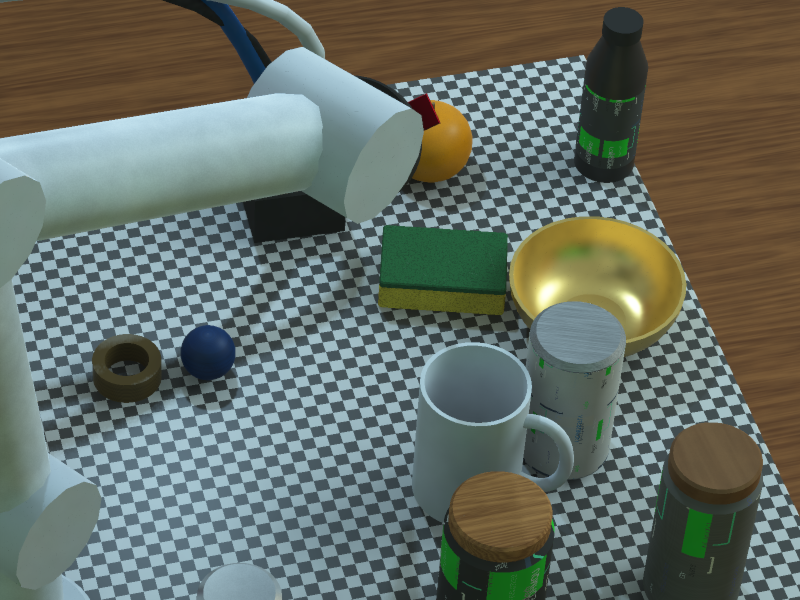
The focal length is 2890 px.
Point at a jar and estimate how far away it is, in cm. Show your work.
Pixel: (496, 540)
Endpoints: (442, 532), (552, 543)
Size in the image = sqrt((552 - 442)**2 + (543 - 532)**2) = 111 px
Actual size ~ 7.2 cm
Distance = focal length * actual size / size in the image = 2890 * 7.2 / 111 = 187.5 cm
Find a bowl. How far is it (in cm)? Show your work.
Pixel: (601, 275)
Endpoints: (513, 256), (681, 305)
Size in the image = sqrt((681 - 513)**2 + (305 - 256)**2) = 175 px
Actual size ~ 12.8 cm
Distance = focal length * actual size / size in the image = 2890 * 12.8 / 175 = 211.4 cm
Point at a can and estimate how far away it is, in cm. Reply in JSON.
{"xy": [574, 384], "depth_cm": 196.2}
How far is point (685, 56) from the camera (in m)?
3.78
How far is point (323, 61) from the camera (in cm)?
173.8
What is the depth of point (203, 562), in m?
1.98
